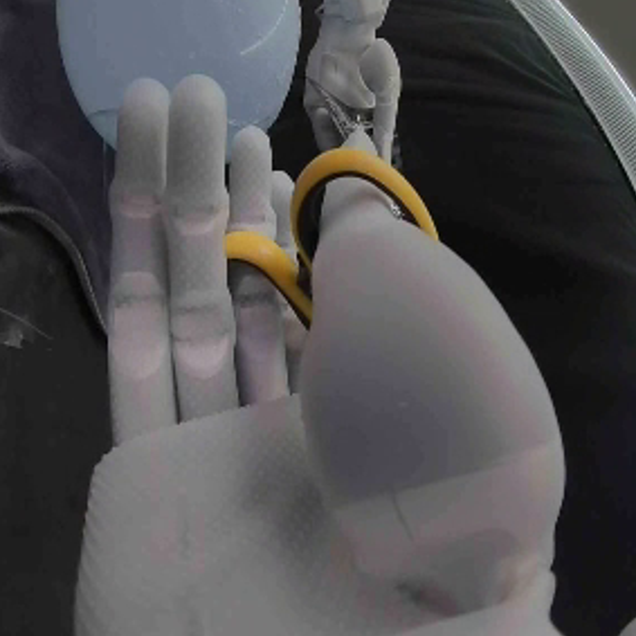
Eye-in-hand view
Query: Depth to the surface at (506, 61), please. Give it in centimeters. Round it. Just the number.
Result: 106
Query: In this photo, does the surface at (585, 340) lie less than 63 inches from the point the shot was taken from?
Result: yep
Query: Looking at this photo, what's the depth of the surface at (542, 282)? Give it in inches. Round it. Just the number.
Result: 31
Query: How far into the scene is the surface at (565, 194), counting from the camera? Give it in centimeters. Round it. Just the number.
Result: 87
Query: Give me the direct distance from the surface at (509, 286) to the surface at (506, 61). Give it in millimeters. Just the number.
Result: 1024
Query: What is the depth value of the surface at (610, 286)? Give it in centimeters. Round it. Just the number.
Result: 78
